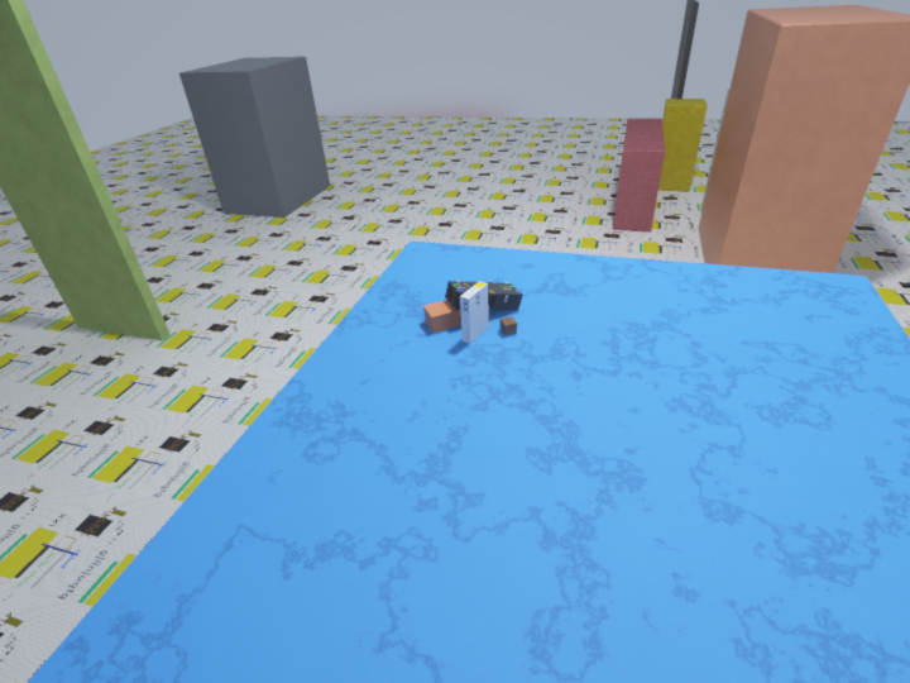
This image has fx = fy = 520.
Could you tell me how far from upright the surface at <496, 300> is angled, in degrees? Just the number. 2
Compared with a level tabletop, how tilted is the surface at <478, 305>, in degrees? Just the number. 90
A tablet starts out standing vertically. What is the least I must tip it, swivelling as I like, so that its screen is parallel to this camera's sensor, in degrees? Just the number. 35
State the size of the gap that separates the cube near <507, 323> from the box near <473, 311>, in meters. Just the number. 0.020
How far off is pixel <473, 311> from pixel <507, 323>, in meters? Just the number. 0.066
